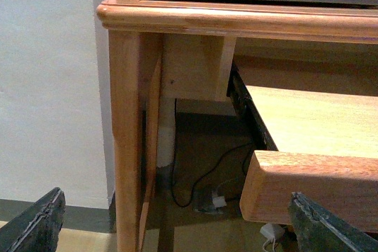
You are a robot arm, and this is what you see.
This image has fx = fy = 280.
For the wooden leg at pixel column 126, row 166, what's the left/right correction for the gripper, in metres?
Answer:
Left by 0.044 m.
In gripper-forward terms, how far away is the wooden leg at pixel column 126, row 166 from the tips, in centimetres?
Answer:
26.6 cm.
